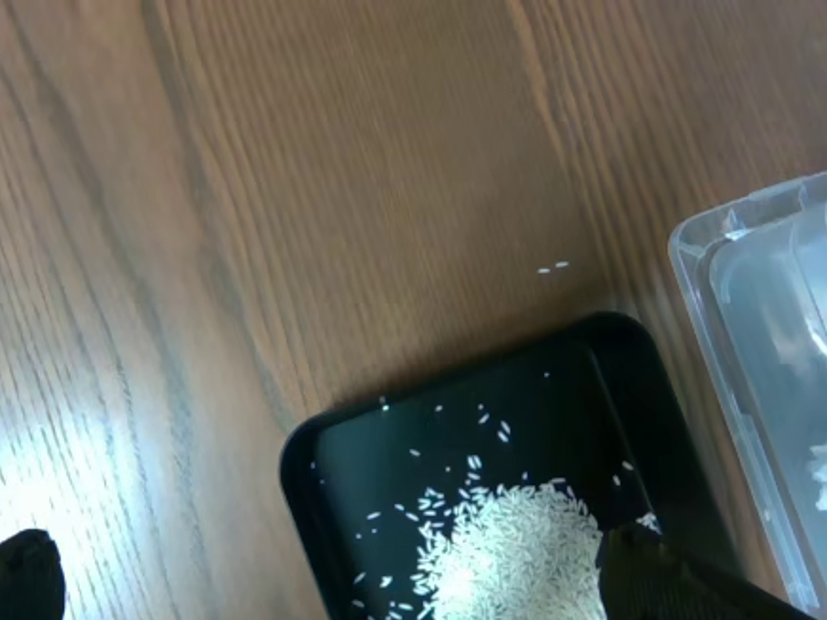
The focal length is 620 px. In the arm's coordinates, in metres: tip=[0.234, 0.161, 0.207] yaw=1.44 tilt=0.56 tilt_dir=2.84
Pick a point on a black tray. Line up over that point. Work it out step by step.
Black tray: at (577, 389)
Going straight down, the gripper lands at: (280, 450)
Gap right in the image: about 0.155 m
Gap up in the image: about 0.031 m
Image right, in the arm's axes = (cos(yaw), sin(yaw)) = (cos(1.44), sin(1.44)) = (0.130, 0.991)
Image up, in the arm's axes = (-sin(yaw), cos(yaw)) = (-0.991, 0.130)
Move = gap right * image right + gap up * image up = 0.155 * (0.130, 0.991) + 0.031 * (-0.991, 0.130) = (-0.011, 0.158) m
Target = tip + move = (0.234, 0.161) + (-0.011, 0.158) = (0.223, 0.319) m
Length of the move = sqrt((-0.011)^2 + 0.158^2) = 0.158 m
Lined up to begin with (within 0.02 m)? 0.158 >= 0.02, so no
